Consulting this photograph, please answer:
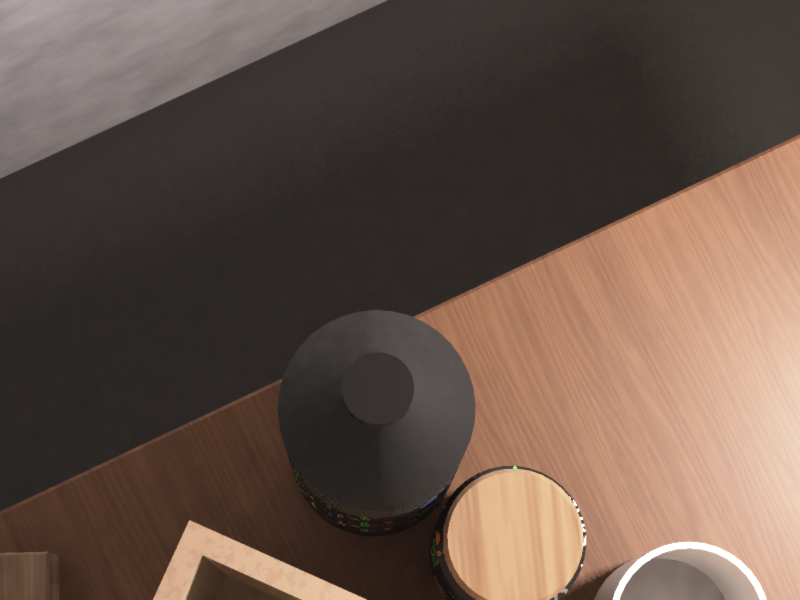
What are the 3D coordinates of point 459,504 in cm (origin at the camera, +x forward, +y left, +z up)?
(122.5, -2.8, -9.7)

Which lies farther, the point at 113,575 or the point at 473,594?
the point at 113,575

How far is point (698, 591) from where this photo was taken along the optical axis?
1366 millimetres

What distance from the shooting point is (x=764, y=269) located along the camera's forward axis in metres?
1.396

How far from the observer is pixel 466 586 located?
48.02 inches

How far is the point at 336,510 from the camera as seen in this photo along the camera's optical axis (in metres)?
1.226

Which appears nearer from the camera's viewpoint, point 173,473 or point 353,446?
point 353,446

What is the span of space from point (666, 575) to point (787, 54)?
2.549ft

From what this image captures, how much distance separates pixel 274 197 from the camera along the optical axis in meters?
2.022

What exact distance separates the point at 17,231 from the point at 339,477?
937 millimetres

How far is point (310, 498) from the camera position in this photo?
128.1 centimetres

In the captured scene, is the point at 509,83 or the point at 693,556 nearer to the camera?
the point at 693,556

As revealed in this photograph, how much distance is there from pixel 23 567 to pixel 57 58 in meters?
0.553

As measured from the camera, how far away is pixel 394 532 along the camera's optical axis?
4.463 feet

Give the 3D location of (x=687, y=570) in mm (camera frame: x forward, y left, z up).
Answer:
(1368, -152, -143)

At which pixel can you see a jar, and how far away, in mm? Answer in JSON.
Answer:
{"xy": [508, 538], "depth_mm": 1223}

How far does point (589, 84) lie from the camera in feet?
6.692

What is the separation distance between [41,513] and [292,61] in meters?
0.740
